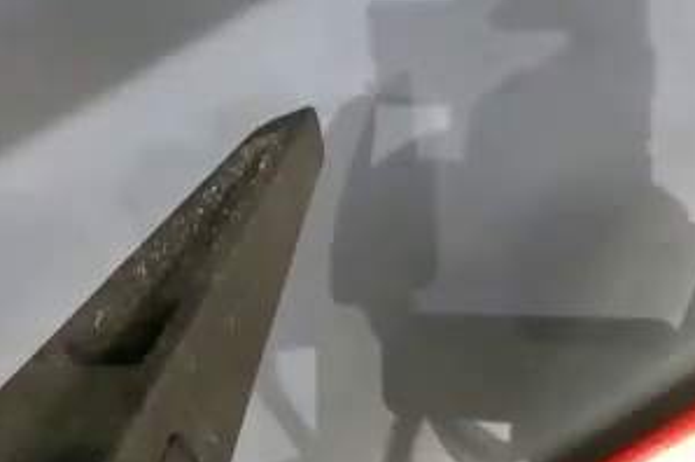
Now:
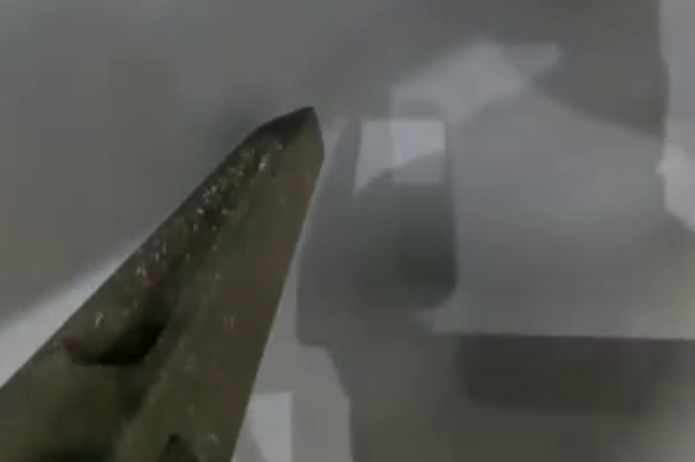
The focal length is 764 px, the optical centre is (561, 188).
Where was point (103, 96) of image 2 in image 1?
out of view
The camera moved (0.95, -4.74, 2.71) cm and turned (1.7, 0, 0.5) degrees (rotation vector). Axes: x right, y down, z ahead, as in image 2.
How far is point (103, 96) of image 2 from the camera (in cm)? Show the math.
Same point in image 1: out of view, so can't triangulate
Depth ~ 16.5 cm
